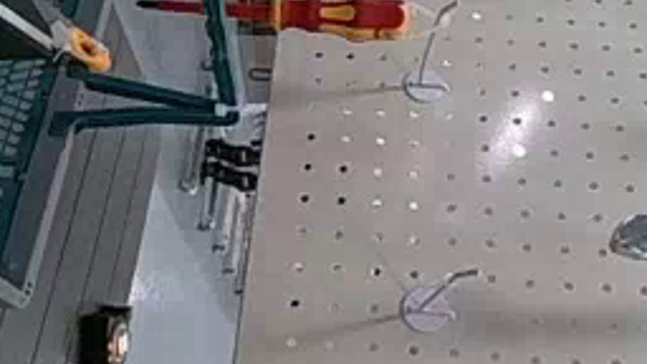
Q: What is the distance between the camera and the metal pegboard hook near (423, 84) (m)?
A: 0.476 metres
